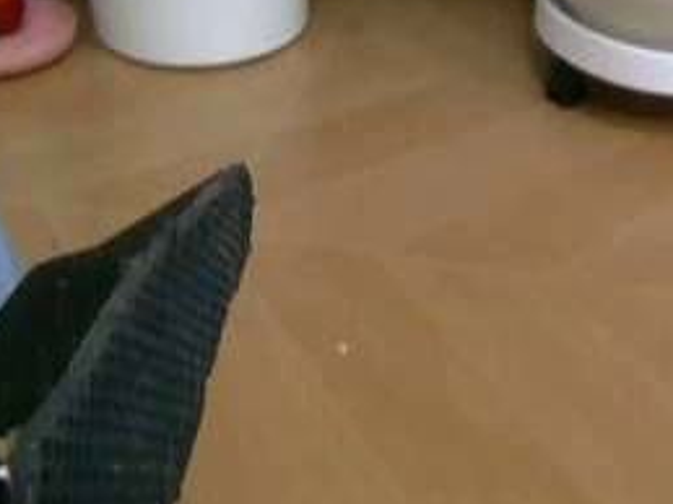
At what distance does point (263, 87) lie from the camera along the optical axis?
4.403ft

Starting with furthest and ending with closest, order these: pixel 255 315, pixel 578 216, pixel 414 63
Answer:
pixel 414 63
pixel 578 216
pixel 255 315

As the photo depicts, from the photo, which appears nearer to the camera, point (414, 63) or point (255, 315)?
point (255, 315)

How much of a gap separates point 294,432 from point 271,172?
15.76 inches

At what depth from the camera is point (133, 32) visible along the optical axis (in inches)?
54.19

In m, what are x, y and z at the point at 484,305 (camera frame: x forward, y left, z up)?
(0.940, -0.169, -0.045)

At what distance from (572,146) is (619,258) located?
231 mm

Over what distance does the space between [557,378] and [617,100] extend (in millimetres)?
563

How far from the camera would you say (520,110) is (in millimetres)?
1265

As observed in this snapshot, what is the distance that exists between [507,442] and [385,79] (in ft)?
2.18

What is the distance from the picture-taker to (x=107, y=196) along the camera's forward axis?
3.718 feet

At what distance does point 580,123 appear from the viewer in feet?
4.04

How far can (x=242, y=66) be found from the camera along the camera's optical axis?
1.40 m

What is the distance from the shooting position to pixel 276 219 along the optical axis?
1.08 metres

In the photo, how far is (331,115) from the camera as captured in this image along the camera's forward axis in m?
1.27

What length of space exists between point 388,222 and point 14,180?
47.7cm

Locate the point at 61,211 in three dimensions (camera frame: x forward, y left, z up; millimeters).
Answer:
(1112, 322, 40)

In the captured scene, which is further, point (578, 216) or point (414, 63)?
point (414, 63)

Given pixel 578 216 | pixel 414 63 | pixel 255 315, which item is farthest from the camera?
pixel 414 63

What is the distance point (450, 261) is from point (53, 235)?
46.5cm

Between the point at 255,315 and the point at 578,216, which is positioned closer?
the point at 255,315

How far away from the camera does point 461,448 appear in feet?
2.60

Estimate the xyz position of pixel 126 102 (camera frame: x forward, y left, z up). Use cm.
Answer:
(131.2, 29.6, 16.6)
